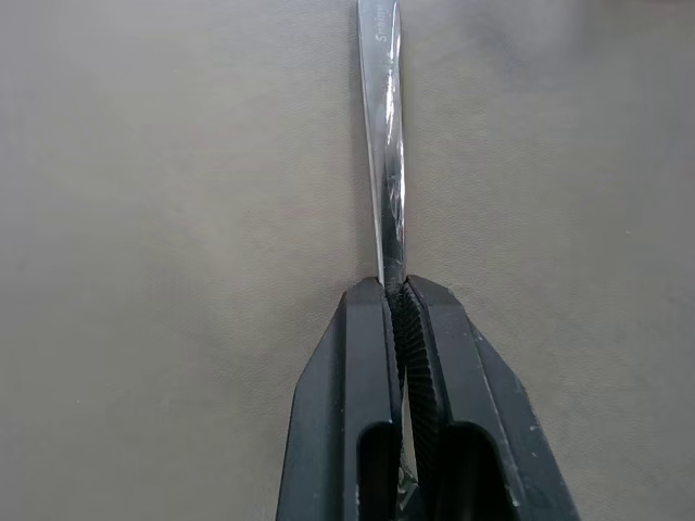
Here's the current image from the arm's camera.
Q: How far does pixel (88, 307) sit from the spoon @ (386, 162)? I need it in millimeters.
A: 81
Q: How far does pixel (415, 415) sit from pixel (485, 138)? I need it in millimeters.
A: 71
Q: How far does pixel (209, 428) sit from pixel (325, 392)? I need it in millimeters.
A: 48
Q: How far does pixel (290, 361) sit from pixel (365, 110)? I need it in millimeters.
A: 65
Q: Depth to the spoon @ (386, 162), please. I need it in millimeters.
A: 108
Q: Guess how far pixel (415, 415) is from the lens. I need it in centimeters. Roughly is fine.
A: 7
